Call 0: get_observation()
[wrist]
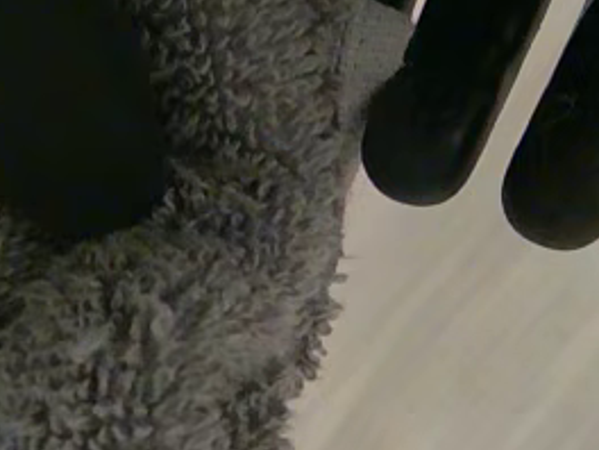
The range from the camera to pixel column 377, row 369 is 57.1 cm.
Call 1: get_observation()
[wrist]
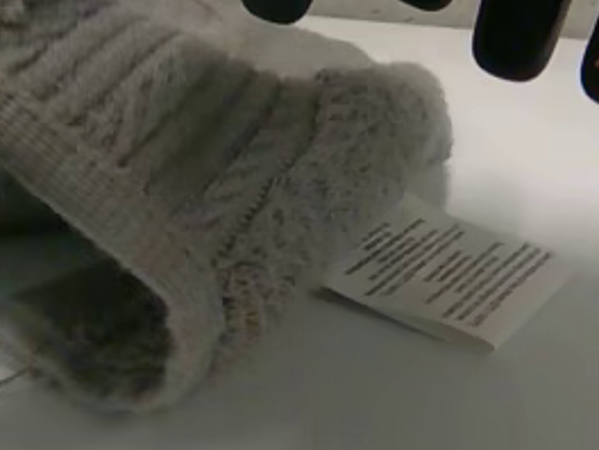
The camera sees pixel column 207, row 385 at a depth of 26.0 cm.
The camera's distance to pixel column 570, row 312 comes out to 30.0 cm.
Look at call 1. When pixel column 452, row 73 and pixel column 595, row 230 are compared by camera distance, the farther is pixel column 452, row 73.
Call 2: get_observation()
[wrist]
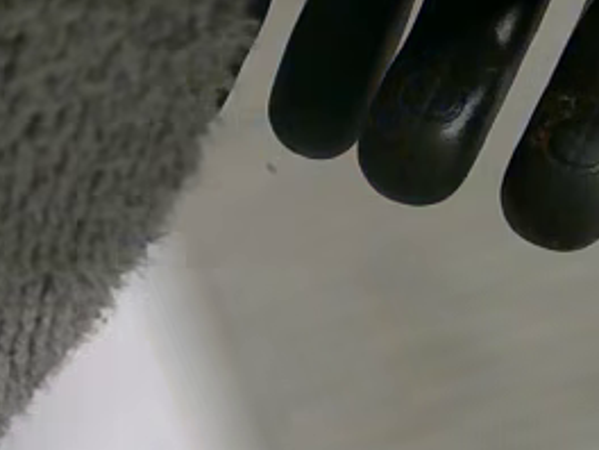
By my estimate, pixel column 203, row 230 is 59.9 cm from the camera.
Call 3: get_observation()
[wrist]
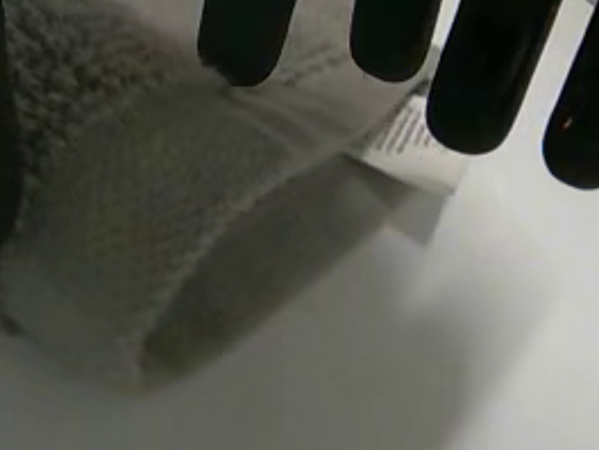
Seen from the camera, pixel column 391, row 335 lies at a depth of 29.1 cm.
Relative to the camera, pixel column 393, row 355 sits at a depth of 28.6 cm.
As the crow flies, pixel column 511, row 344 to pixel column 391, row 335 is 5.2 cm.
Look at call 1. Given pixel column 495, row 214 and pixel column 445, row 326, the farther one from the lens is pixel column 495, row 214.
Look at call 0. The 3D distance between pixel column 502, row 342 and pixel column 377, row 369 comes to 8.1 cm.
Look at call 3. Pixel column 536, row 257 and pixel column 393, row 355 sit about 10.0 cm from each other.
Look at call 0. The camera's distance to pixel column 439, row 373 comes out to 55.5 cm.
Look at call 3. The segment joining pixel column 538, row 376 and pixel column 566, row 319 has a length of 3.8 cm.
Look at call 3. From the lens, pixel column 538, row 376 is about 31.3 cm away.
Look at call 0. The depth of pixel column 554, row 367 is 52.9 cm.
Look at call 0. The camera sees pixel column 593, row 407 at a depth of 51.6 cm.
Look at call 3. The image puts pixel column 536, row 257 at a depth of 35.7 cm.
